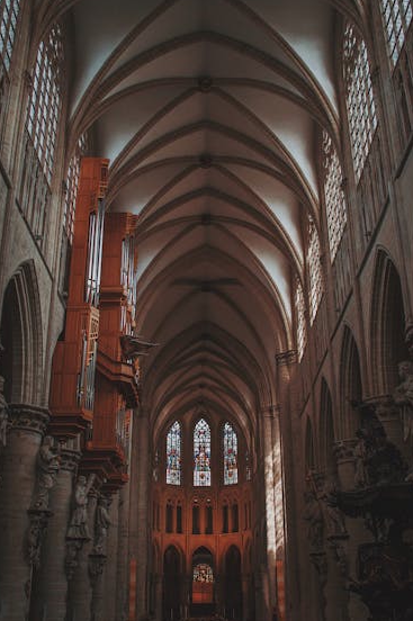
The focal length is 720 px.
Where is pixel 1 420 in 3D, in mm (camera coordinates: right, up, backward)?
(-4072, -2183, -14175)

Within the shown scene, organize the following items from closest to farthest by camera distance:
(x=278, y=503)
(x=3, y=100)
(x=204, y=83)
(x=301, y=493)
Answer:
(x=3, y=100) < (x=204, y=83) < (x=301, y=493) < (x=278, y=503)

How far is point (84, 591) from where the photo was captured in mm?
24556

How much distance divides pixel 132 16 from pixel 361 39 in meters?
7.30

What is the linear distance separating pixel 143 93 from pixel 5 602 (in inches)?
713

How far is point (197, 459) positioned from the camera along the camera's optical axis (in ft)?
215

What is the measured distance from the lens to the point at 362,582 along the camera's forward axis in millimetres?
14816

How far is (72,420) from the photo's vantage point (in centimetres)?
1889

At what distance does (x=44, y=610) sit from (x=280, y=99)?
19044 mm

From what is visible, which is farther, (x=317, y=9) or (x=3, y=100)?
(x=317, y=9)

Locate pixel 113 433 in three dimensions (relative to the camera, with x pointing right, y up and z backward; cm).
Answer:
(-305, -403, -2329)

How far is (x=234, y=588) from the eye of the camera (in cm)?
6188

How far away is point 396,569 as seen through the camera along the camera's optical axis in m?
14.5

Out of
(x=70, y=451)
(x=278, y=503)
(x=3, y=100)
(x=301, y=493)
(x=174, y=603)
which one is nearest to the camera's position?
(x=3, y=100)

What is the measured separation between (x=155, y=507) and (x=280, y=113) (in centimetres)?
4282

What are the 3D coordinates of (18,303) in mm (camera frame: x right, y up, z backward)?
(-4797, 183, -18315)

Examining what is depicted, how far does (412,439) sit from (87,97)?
1543cm

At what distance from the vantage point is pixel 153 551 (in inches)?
2314

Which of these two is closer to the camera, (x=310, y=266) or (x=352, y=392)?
(x=352, y=392)

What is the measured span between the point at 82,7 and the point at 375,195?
37.0ft

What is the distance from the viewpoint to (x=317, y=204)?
27.3 meters

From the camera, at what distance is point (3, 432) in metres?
14.3

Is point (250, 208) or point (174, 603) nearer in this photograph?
point (250, 208)
